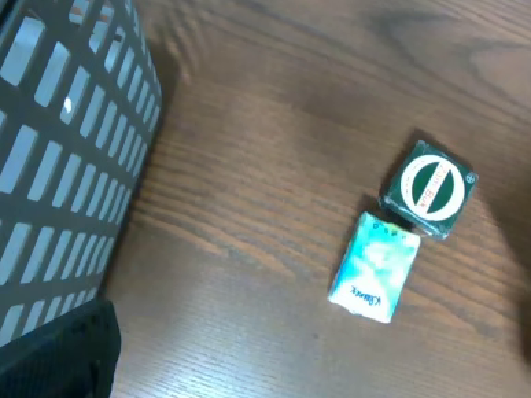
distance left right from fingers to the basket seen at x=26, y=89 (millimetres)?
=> 112 mm left
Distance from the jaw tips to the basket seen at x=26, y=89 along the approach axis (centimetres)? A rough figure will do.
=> 9 cm
